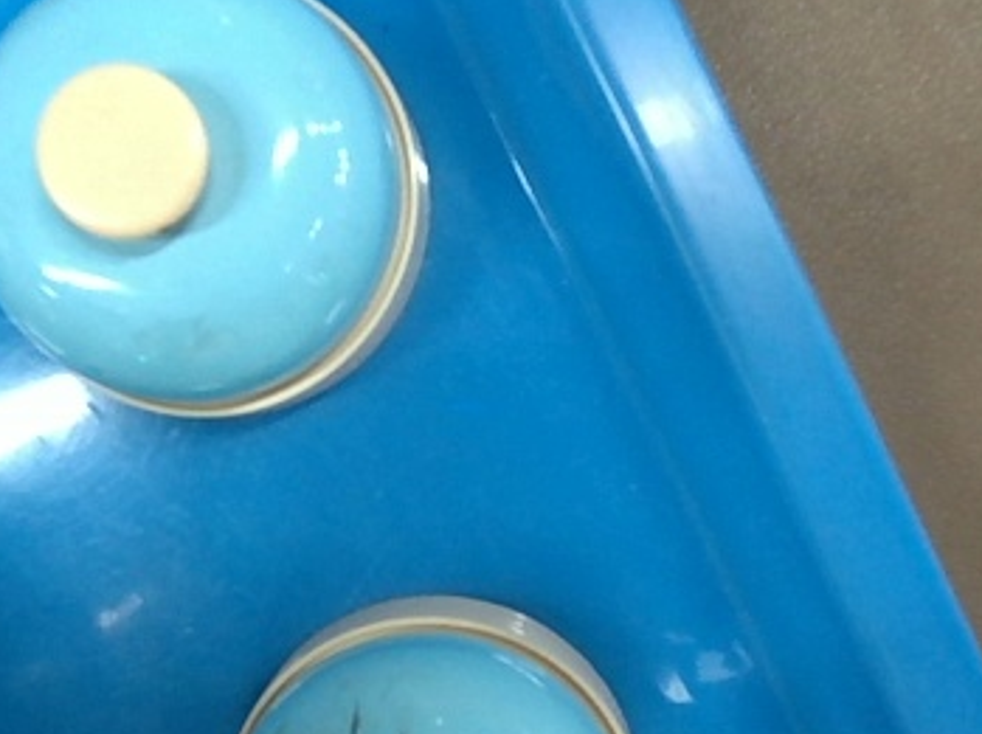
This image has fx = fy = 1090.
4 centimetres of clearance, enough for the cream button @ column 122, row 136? yes
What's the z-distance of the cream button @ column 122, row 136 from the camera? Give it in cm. about 12.6 centimetres
